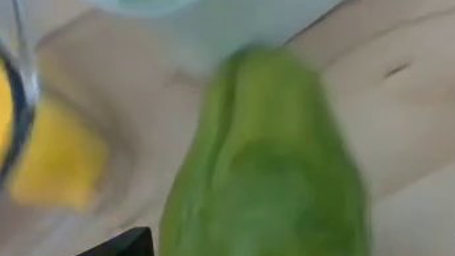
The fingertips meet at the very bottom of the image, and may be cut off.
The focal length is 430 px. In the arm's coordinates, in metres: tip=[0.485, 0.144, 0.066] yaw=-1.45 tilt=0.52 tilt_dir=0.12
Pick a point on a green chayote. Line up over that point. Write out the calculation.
Green chayote: pixel (264, 215)
Where the gripper would land: (304, 249)
Offset right in the picture ≈ -0.011 m
Offset up in the picture ≈ 0.009 m
Picture right, in the arm's axes = (cos(yaw), sin(yaw)) = (cos(-1.45), sin(-1.45)) = (0.121, -0.993)
Picture up, in the arm's axes = (-sin(yaw), cos(yaw)) = (0.993, 0.121)
Move = offset right · picture right + offset up · picture up = -0.011 · (0.121, -0.993) + 0.009 · (0.993, 0.121) = (0.008, 0.012) m
New position = tip + move = (0.485, 0.144) + (0.008, 0.012) = (0.493, 0.156) m
Distance to move = √(0.008² + 0.012²) = 0.014 m
Already lined up (within 0.02 m)? 0.014 < 0.02, so yes
